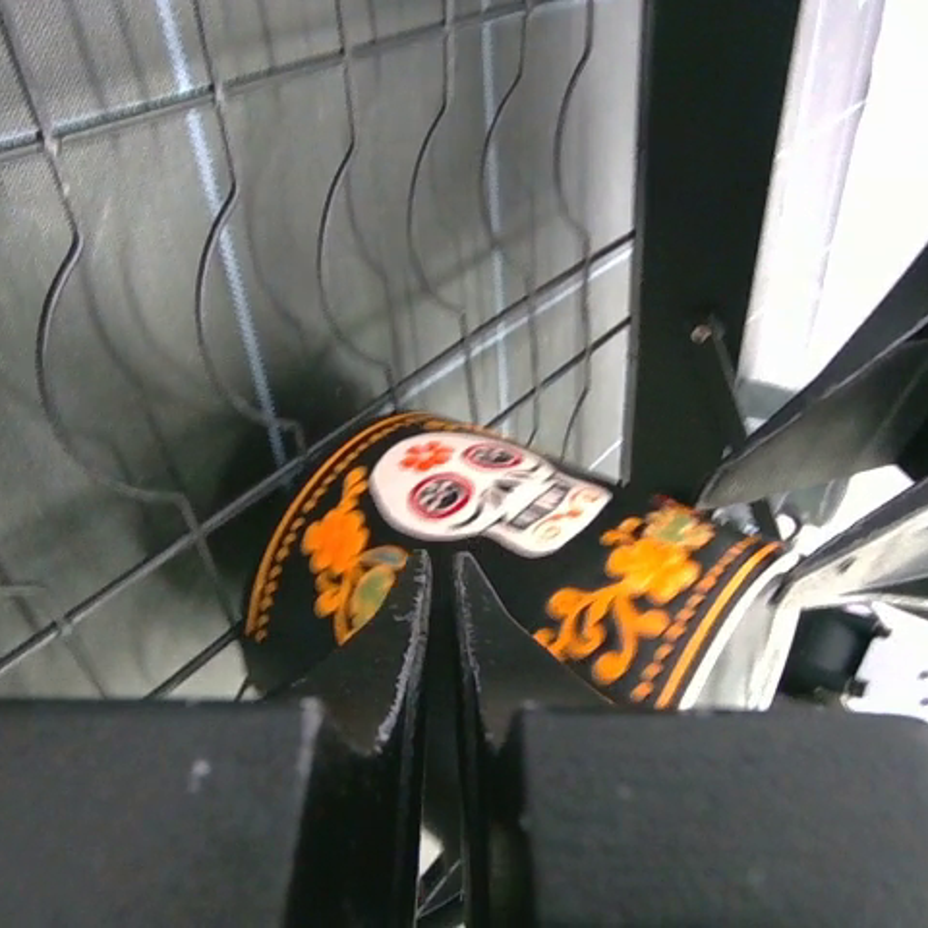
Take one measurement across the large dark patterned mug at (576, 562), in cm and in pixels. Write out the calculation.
Physical size ≈ 12.5 cm
Edge pixels: (268, 547), (782, 572)
Size in pixels = √((782 - 268)² + (572 - 547)²) = 515 px
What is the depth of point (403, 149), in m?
0.225
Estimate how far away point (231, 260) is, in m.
0.192
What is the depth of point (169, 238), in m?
0.177
